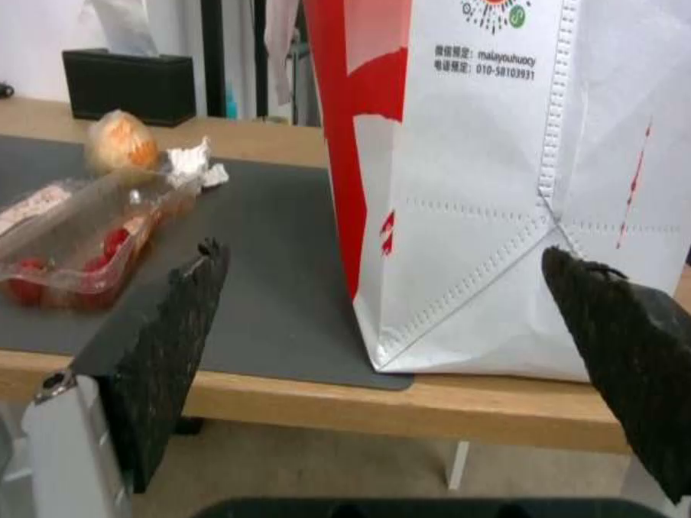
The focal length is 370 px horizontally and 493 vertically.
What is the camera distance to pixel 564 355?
0.805 feet

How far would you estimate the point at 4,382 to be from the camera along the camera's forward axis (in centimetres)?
27.0

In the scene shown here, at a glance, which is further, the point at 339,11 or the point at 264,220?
the point at 264,220

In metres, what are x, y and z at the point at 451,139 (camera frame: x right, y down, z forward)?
(0.064, -0.054, 0.220)

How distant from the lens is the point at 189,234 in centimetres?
41.3

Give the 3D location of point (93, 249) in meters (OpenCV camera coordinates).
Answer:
(-0.250, -0.007, 0.373)

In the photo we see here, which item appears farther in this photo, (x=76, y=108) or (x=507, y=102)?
(x=76, y=108)

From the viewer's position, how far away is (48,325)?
11.77 inches

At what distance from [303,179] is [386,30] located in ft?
1.17

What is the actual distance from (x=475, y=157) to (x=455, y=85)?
3.4cm

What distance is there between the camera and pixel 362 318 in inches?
10.81

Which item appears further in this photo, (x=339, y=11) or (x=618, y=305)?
(x=339, y=11)

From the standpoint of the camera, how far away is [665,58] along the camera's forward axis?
20.0cm

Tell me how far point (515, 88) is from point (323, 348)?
0.18 metres

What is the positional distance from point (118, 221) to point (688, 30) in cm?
49.5

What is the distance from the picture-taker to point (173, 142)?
67.1 cm

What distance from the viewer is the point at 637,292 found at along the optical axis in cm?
8.9

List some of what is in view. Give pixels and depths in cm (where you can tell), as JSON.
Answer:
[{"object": "clear two-part tray", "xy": [76, 232]}, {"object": "tissue wad", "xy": [189, 163], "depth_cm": 48.7}, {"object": "tan ball", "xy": [121, 144], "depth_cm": 47.4}, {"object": "red-and-white takeout bag", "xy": [513, 171], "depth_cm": 22.0}, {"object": "black tissue box", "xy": [130, 82], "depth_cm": 71.7}]
